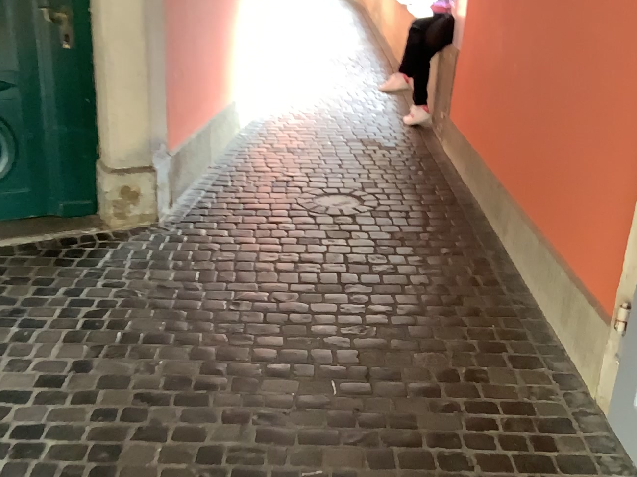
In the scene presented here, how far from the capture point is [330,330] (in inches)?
111

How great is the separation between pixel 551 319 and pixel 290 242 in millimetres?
1204

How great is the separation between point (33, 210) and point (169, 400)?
1.72m

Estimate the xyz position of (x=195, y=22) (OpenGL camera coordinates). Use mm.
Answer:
(-692, 1210, -4362)

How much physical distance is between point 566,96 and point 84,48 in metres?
2.11

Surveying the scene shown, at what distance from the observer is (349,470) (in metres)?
2.13

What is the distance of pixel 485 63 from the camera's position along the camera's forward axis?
411 cm

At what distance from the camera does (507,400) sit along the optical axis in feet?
8.08

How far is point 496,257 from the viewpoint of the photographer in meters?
3.43

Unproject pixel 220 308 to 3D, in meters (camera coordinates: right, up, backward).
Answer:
(-0.37, -0.27, -2.95)

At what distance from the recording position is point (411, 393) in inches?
97.8

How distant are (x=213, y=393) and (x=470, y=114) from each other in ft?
8.48

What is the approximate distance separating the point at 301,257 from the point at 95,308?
0.92 meters

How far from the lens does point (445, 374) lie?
2587 millimetres

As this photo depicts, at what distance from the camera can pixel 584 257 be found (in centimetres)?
266

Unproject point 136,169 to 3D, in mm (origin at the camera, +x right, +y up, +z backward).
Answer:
(-855, 324, -3629)

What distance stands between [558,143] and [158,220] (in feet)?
6.11

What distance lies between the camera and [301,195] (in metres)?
4.10
